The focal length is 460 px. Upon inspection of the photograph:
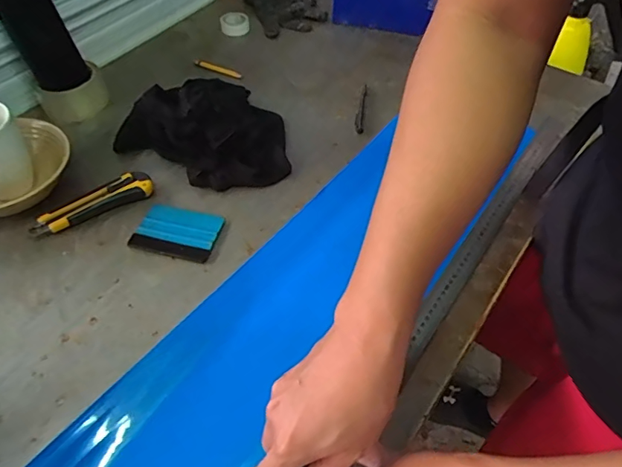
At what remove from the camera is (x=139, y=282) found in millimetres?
516

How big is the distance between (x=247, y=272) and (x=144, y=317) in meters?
0.118

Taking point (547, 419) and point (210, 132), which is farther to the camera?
point (210, 132)

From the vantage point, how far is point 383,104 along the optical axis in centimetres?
73.1

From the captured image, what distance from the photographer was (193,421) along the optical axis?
1.454 ft

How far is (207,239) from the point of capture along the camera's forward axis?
549 millimetres

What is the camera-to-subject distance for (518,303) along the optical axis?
2.094 ft

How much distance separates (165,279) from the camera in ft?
1.701

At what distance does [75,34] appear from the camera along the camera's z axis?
0.728 metres

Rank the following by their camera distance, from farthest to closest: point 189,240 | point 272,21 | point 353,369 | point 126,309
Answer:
point 272,21
point 189,240
point 126,309
point 353,369

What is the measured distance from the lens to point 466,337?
493 millimetres

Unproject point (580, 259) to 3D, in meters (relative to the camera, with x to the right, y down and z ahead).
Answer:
(0.266, 0.025, 0.452)

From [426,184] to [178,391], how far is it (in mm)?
307

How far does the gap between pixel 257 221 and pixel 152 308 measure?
0.166m

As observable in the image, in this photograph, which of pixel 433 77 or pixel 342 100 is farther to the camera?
pixel 342 100

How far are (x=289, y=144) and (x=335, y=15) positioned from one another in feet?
1.258

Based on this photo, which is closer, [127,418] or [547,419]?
[127,418]

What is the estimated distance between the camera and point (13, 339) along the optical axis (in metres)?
0.466

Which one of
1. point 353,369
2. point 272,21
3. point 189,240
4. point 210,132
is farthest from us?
point 272,21

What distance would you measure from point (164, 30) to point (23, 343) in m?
0.657

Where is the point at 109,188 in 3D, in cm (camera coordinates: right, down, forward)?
(-25.5, -5.7, 58.0)

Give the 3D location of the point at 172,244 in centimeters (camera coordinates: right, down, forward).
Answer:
(-16.5, 1.3, 54.6)

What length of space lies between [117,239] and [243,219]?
153mm
